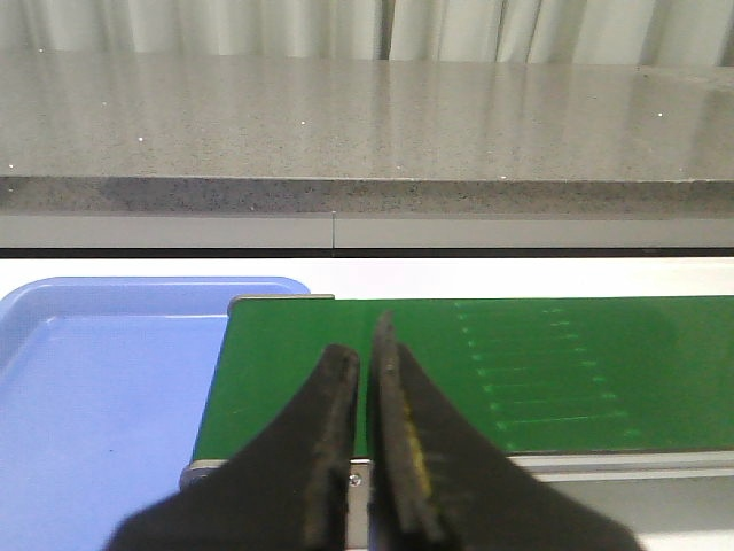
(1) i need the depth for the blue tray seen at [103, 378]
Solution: roughly 44.1 cm
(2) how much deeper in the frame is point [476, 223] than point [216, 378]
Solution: roughly 25.4 cm
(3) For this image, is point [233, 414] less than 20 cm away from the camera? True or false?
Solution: false
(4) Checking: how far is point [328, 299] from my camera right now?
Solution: roughly 43.3 cm
